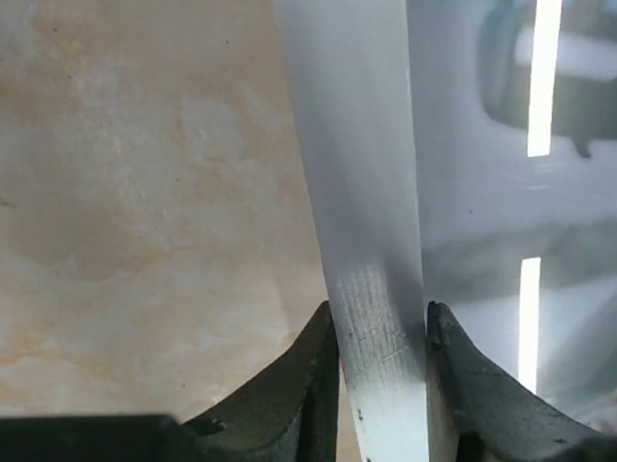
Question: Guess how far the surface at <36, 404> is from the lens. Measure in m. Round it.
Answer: 0.19 metres

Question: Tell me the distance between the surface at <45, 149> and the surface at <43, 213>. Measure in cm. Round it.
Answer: 2 centimetres

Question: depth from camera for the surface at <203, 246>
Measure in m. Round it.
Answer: 0.16 metres

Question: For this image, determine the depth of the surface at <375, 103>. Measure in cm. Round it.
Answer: 12 centimetres

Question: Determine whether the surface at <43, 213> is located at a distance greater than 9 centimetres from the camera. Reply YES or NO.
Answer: YES

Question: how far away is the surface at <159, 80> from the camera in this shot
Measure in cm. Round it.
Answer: 13 centimetres

